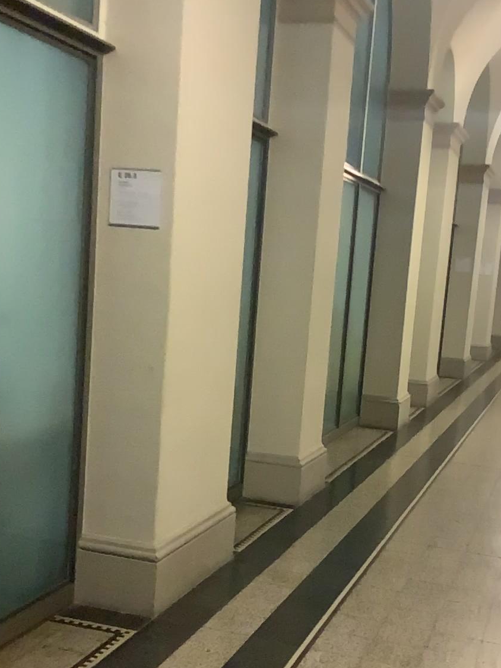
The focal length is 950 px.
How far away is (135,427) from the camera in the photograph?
12.5ft

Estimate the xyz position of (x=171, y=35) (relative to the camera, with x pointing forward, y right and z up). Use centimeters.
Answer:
(358, -29, 110)

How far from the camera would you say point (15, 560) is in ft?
11.4

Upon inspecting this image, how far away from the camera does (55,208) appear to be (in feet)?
11.7

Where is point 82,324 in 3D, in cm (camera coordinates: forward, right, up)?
(380, -67, 4)

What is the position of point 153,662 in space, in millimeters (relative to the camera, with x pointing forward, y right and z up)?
(3278, -342, -1156)

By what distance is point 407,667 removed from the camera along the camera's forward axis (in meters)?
3.36

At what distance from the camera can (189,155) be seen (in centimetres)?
371

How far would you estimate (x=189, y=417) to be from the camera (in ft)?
13.0

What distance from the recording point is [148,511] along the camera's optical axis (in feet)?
12.5

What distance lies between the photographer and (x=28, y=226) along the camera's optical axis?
11.1 feet

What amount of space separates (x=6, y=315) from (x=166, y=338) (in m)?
0.72

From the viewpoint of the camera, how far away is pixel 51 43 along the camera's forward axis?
11.2ft
